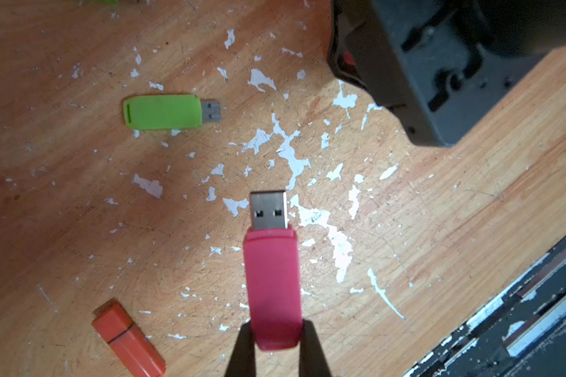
<question>Figure out whether the red USB drive at pixel (272,286) or the orange drive at pixel (129,342) is nearer the camera.
1. the red USB drive
2. the orange drive</question>
<answer>1</answer>
<question>Estimate, in the real 3D scene, the distance from the orange drive at pixel (129,342) to the green drive at pixel (162,111).
1. 10.4 inches
2. 37.3 inches
3. 5.5 inches
4. 19.7 inches</question>
<answer>3</answer>
<question>How long is the green drive at pixel (162,111) physically?
1. 1.0 inches
2. 4.8 inches
3. 2.2 inches</question>
<answer>3</answer>
